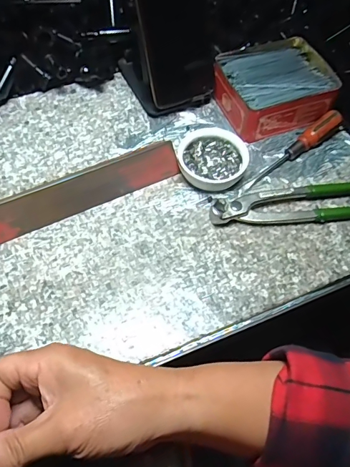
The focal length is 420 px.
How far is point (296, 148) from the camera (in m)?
0.450
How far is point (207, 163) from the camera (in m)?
0.438
